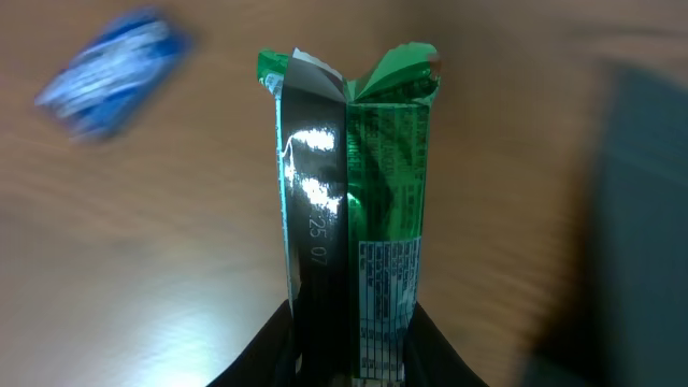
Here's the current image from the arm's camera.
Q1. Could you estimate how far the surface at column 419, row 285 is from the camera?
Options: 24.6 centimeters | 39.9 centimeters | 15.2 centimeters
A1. 24.6 centimeters

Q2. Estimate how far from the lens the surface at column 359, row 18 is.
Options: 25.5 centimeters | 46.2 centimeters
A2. 25.5 centimeters

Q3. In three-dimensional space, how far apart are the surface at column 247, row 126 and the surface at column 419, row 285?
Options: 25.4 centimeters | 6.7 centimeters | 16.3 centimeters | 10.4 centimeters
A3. 16.3 centimeters

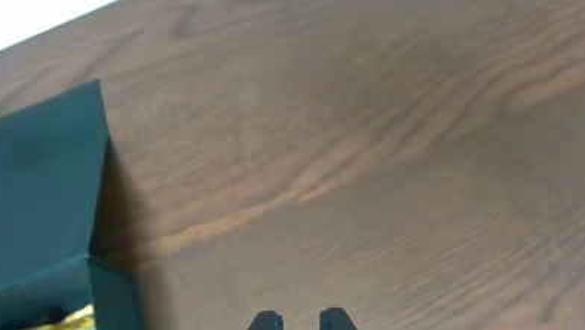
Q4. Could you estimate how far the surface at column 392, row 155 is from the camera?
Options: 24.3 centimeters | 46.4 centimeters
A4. 46.4 centimeters

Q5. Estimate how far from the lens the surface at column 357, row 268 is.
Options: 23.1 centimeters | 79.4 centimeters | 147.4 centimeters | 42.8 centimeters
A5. 42.8 centimeters

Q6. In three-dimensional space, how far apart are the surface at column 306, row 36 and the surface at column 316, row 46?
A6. 1.9 centimeters

